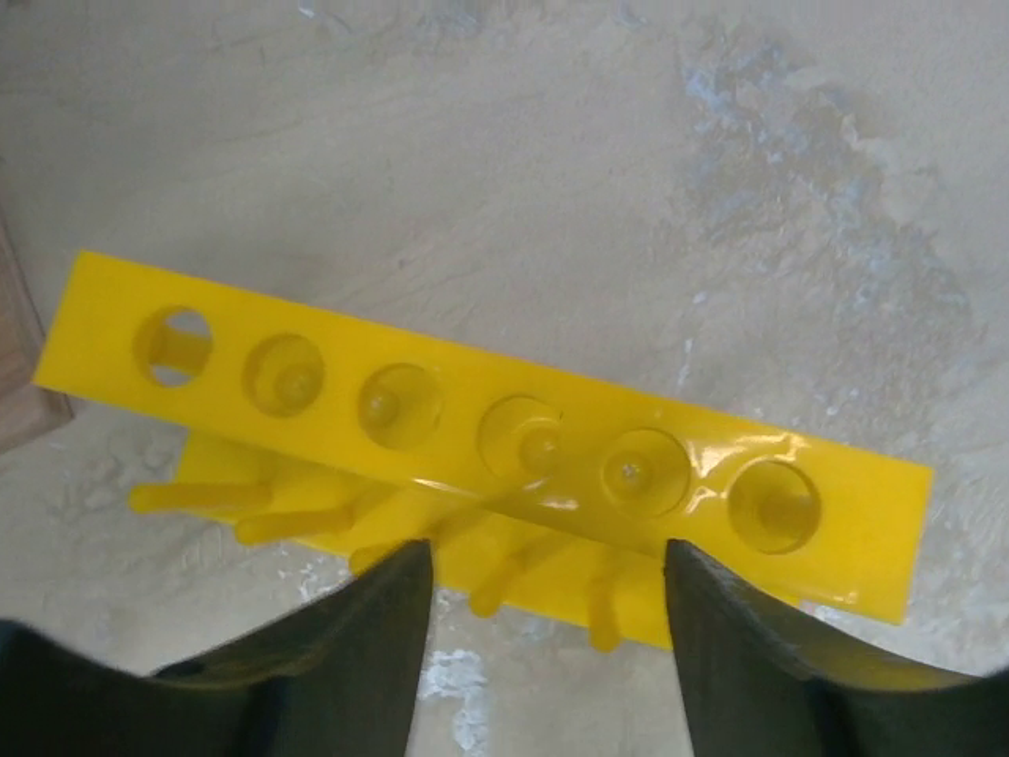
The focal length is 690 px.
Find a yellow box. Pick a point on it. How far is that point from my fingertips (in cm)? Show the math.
Where the fingertips would meet: pixel (548, 555), depth: about 14.6 cm
Yellow box: pixel (599, 461), depth: about 16.8 cm
Forward = object depth - fingertip depth = 16.8 - 14.6 = 2.2 cm
Right of the fingertips: about 1.2 cm
Down from the fingertips: about -1.8 cm
Total distance = sqrt(forward^2 + right^2 + down^2) = sqrt(2.2^2 + 1.2^2 + (-1.8)^2) = 3.1 cm
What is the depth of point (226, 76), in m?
0.289
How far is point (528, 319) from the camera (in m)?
0.267
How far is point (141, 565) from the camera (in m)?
0.261
